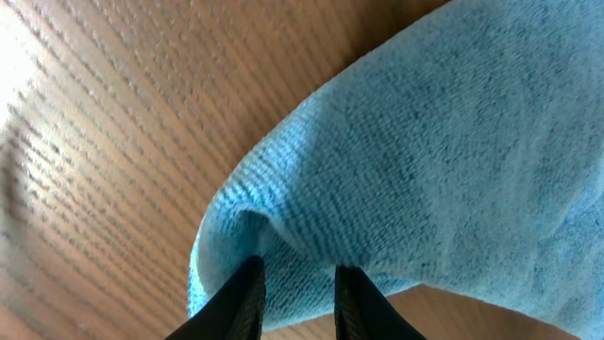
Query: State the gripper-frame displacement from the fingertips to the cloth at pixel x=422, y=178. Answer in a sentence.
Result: To land the fingertips on the cloth, translate the gripper 3.9 cm to the right, 2.8 cm up and 1.5 cm forward.
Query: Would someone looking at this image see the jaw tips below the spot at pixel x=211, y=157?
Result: Yes.
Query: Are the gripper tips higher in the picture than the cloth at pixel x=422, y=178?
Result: No.
